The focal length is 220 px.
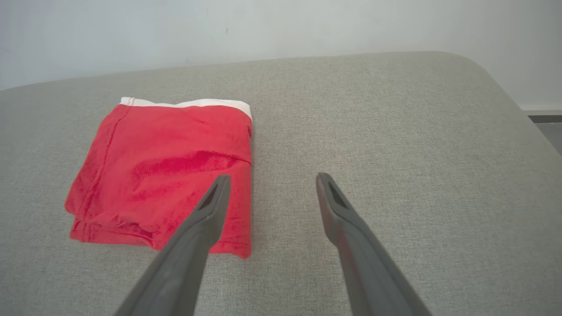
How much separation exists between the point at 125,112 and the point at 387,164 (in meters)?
0.299

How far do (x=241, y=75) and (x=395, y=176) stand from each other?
0.906 feet

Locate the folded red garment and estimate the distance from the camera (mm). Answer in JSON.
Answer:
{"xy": [167, 166], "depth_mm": 200}

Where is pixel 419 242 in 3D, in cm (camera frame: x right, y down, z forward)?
(12.7, 6.2, 19.4)

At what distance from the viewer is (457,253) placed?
0.187 m

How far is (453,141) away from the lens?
248mm

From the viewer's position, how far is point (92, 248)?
8.24 inches

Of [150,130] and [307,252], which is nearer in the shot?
[307,252]

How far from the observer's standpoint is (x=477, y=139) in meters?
0.249

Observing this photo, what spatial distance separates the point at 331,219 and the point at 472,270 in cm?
18.6

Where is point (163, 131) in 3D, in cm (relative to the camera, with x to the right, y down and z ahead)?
(-12.1, -4.4, 21.8)

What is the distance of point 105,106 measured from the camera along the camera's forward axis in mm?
323

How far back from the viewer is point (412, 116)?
10.69 inches

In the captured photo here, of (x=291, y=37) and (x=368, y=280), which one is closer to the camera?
(x=368, y=280)

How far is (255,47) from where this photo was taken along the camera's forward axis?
1.631ft

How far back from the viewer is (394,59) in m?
0.356

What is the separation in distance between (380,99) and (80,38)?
0.671 m
